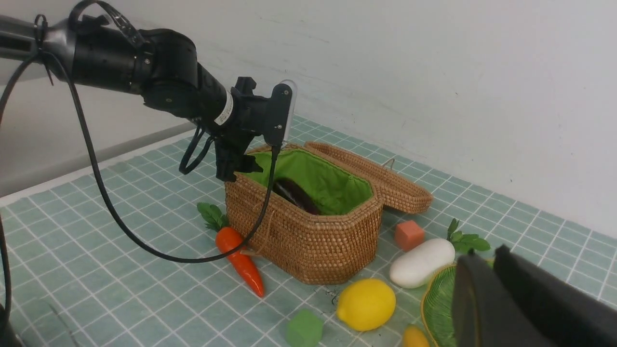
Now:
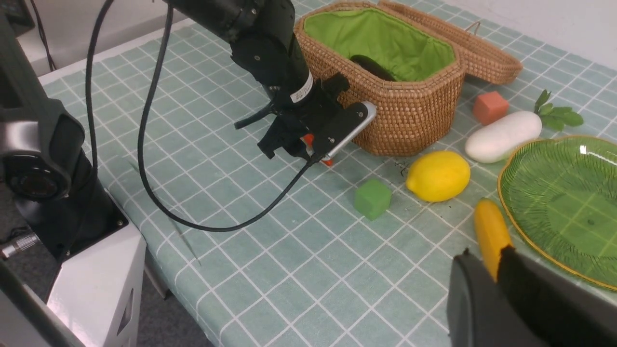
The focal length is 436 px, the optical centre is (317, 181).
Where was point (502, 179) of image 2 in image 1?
[425, 304]
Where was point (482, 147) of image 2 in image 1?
[404, 273]
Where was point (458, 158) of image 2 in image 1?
[383, 285]
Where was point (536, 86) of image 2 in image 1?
[448, 214]
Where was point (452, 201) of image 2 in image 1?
[381, 329]
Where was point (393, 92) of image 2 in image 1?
[320, 225]
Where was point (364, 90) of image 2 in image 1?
[293, 223]
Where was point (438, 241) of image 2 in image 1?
out of view
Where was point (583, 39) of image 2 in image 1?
[482, 172]
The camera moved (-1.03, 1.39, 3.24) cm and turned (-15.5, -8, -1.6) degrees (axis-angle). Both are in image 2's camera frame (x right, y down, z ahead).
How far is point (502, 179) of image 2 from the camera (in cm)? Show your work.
Same point in image 1: (425, 304)
Lens distortion: small
Without the rotation = (425, 304) rotated by (15.5, 8, 1.6) degrees = (485, 189)
Shift in x = 485 - 502 = -17 px
Pixels from centre = 485 - 317 = 168 px
Depth = (focal length × move right - pixels from centre × move ahead) / shift = (436 × (-1.03) - 168 × 3.24) / (-17) = (-449.08 - 544.32) / (-17) = -993.4 / (-17) = 58.4 cm
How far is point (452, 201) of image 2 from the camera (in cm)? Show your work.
Same point in image 1: (381, 329)
Lens distortion: small
Without the rotation = (381, 329) rotated by (15.5, 8, 1.6) degrees = (438, 210)
Shift in x = 438 - 452 = -14 px
Pixels from centre = 438 - 317 = 121 px
Depth = (focal length × move right - pixels from centre × move ahead) / shift = (436 × (-1.03) - 121 × 3.24) / (-14) = (-449.08 - 392.04) / (-14) = -841.12 / (-14) = 60.1 cm
